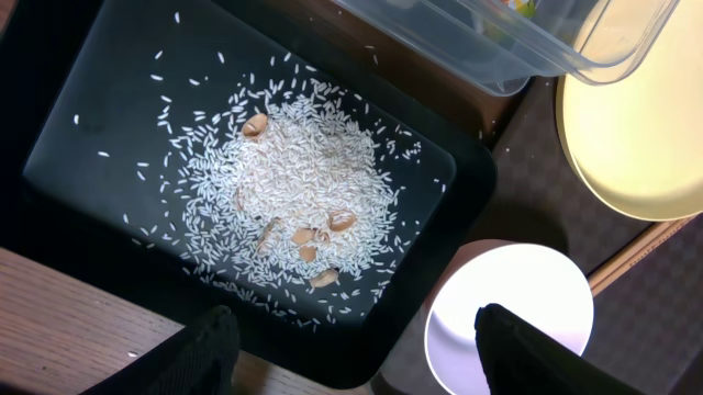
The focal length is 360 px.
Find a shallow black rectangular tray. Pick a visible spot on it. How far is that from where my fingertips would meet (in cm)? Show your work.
Where the fingertips would meet: pixel (350, 324), depth ≈ 9.5 cm
Shallow black rectangular tray: pixel (62, 209), depth ≈ 22.8 cm
Ahead = object depth - fingertip depth = 22.8 - 9.5 = 13.3 cm
Right of the fingertips ≈ -18.8 cm
Down from the fingertips ≈ -2.7 cm
Straight-line distance = sqrt(ahead^2 + right^2 + down^2) = sqrt(13.3^2 + (-18.8)^2 + (-2.7)^2) = 23.2 cm
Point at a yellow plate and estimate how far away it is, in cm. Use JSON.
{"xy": [628, 121], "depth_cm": 26.6}
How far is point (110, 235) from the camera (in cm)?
23.5
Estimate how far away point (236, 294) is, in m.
0.254
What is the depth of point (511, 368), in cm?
7.6
